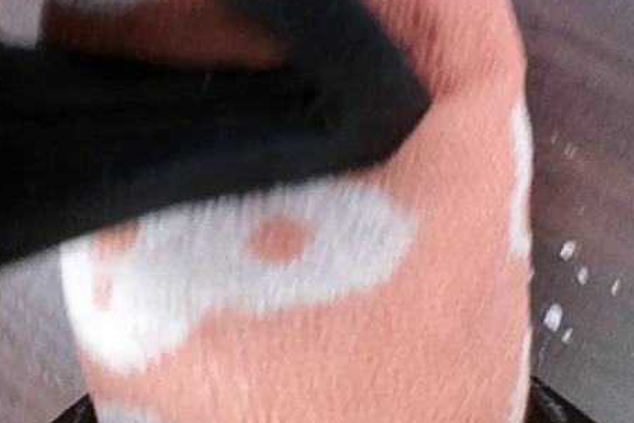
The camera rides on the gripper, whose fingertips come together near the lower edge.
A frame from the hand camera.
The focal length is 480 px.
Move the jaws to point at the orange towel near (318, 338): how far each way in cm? 0.1 centimeters to the left and 4.4 centimeters up
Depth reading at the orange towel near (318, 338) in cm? 5.6 centimeters
